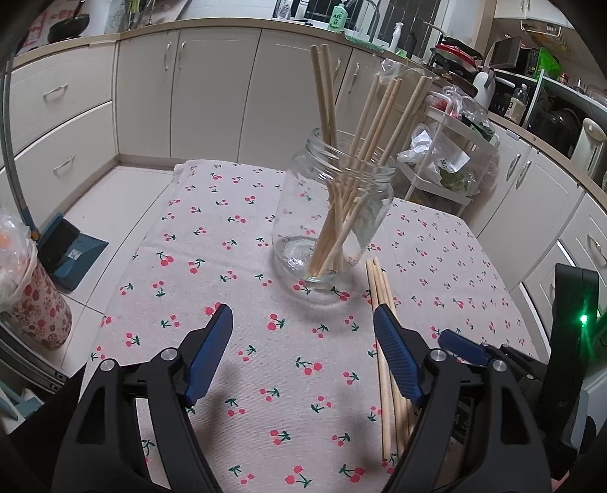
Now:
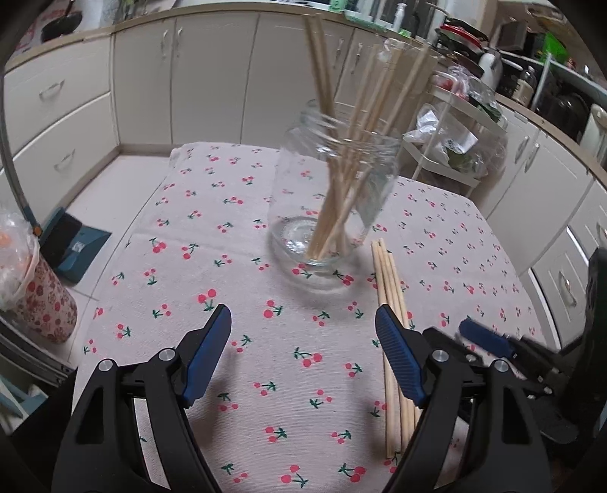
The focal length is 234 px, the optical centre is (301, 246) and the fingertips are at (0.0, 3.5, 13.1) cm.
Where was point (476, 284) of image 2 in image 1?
[466, 299]
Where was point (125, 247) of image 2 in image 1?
[132, 258]
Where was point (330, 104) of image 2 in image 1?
[332, 133]
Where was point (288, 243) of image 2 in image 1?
[289, 260]
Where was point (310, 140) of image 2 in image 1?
[312, 167]
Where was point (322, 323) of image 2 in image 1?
[321, 335]
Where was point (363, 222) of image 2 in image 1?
[359, 242]
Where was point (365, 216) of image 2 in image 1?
[361, 237]
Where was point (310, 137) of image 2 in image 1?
[313, 164]
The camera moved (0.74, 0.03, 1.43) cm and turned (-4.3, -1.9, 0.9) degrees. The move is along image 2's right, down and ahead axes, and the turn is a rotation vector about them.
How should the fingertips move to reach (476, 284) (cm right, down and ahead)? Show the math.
Match in image 1: (466, 299)
Lens distortion: too large to triangulate
Estimated depth ~ 22.5 cm
Right of the camera ~ 21.4 cm
Down from the camera ~ 4.6 cm
From the fingertips = (right, down, depth) - fingertips = (21.4, 4.6, 22.5) - (0.0, 3.5, 13.1) = (21.4, 1.1, 9.4) cm
Between the fingers? no
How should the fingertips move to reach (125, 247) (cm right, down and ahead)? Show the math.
Match in image 1: (132, 258)
Lens distortion: too large to triangulate
Estimated depth ~ 15.9 cm
Right of the camera ~ -15.2 cm
Down from the camera ~ 0.0 cm
From the fingertips = (right, down, depth) - fingertips = (-15.2, 0.0, 15.9) - (0.0, 3.5, 13.1) = (-15.2, -3.5, 2.8) cm
Between the fingers? no
